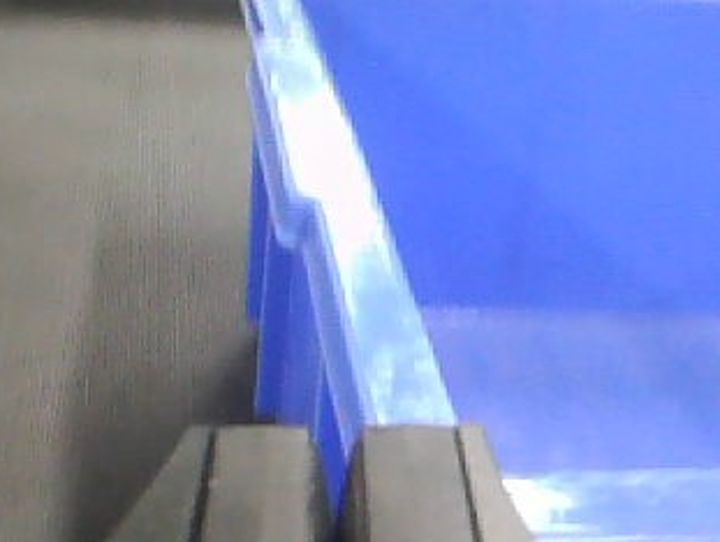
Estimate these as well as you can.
Measured from the camera, the farther of point (179, 466) and point (431, 45) is point (431, 45).
A string stretched from point (438, 40) to point (147, 473) would measure 8.6 inches.
The camera sees point (147, 473) at a depth of 17.0 inches.
The range from the camera to point (31, 480) is 16.7 inches.
The straight-line distance between point (473, 179) and point (591, 186) is 2.2 inches.
